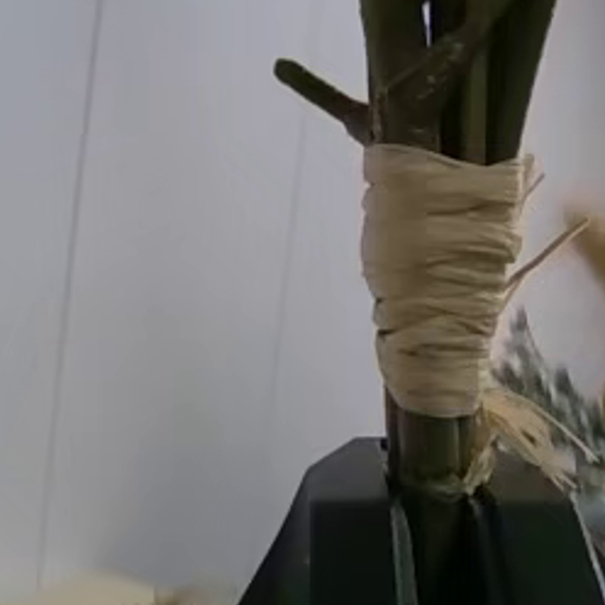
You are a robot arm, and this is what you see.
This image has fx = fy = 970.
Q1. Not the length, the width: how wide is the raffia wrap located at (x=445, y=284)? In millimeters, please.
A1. 11 millimeters

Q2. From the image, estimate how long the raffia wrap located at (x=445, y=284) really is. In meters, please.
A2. 0.020 meters

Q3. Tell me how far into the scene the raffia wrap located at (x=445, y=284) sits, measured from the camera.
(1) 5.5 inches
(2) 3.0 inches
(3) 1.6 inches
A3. (2)

